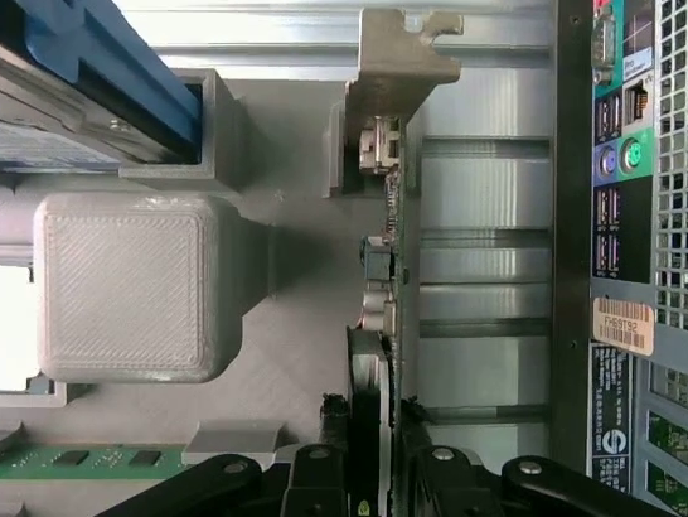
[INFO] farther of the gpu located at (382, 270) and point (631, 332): point (631, 332)
